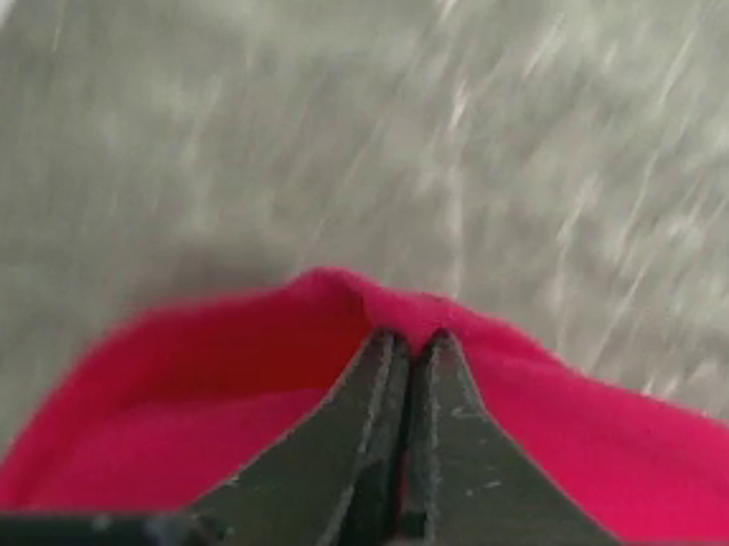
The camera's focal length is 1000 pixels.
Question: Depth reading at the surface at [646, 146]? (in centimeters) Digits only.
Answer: 27.8

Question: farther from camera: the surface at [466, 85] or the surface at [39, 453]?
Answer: surface at [466, 85]

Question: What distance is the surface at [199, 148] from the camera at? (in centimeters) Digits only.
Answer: 22.9

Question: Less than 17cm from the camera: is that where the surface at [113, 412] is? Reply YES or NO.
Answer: NO.

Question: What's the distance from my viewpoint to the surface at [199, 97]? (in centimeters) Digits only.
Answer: 22.8

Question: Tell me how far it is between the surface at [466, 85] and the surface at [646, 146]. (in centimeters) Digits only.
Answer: 6.1

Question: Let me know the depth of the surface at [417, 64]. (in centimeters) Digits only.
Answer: 24.9

